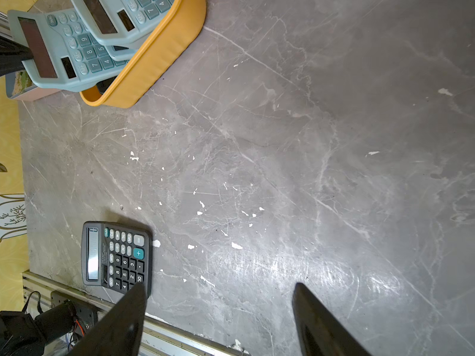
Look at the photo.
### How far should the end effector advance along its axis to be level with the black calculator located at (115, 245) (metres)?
about 0.220m

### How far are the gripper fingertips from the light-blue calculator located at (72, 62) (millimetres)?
about 353mm

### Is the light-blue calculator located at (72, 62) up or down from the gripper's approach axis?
up

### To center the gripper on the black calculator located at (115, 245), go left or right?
left

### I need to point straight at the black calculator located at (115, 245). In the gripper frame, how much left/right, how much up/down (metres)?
0.184m to the left / 0.184m down

